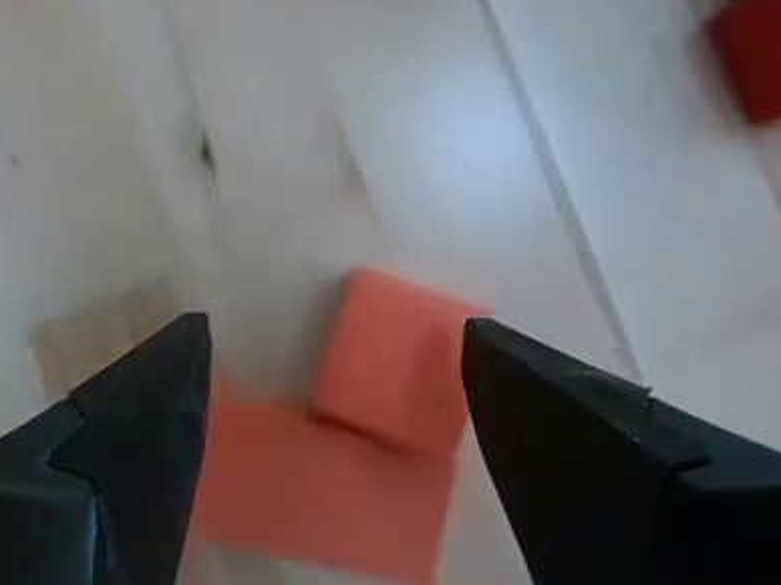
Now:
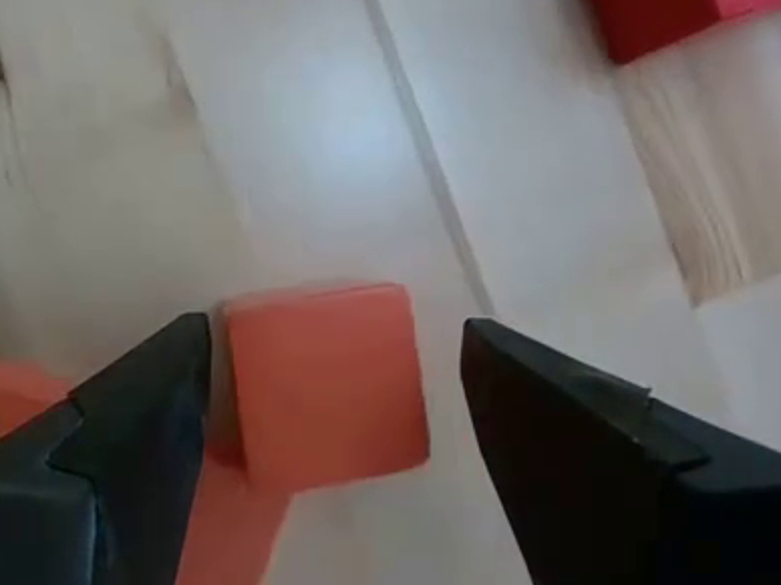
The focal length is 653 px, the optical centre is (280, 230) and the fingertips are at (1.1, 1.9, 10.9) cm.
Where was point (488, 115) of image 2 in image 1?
[626, 173]
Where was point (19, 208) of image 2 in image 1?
[219, 266]
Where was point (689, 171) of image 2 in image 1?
out of view
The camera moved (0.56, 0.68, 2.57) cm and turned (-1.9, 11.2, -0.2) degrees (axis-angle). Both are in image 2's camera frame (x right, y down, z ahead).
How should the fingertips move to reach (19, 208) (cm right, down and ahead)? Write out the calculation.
In image 1: (219, 266)
Lens distortion: small
With the camera's turn undone = (219, 266) rotated by (1.9, -11.2, 0.2) degrees = (86, 245)
Shift in x = 86 - 19 = 67 px
Pixels from centre = 86 - 280 = -194 px
Depth = (focal length · move right - pixels from centre · move ahead) / shift = (653 · 0.56 - (-194) · 2.57) / 67 = (365.68 - (-498.58)) / 67 = 864.26 / 67 = 12.9 cm
Right of the camera = (x - centre x) · depth / focal length = (19 - 280) · 12.9 / 653 = -5.2 cm
Down from the camera = (y - centre y) · depth / focal length = (208 - 230) · 12.9 / 653 = -0.4 cm
Offset = (right, down, depth) - fingertips = (-5.2, -0.4, 12.9) - (1.1, 1.9, 10.9) = (-6.3, -2.3, 2.0) cm
Would closing now pinch that exact spot? no
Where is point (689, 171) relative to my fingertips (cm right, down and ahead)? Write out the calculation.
In image 1: out of view, so can't triangulate
Estimated depth ≈ 14.0 cm
Right of the camera = (x - centre x) · depth / focal length = (689 - 280) · 14.0 / 653 = 8.8 cm
Down from the camera = (y - centre y) · depth / focal length = (171 - 230) · 14.0 / 653 = -1.3 cm
Offset = (right, down, depth) - fingertips = (8.8, -1.3, 14.0) - (1.1, 1.9, 10.9) = (7.7, -3.2, 3.1) cm
Would closing now pinch that exact spot? no
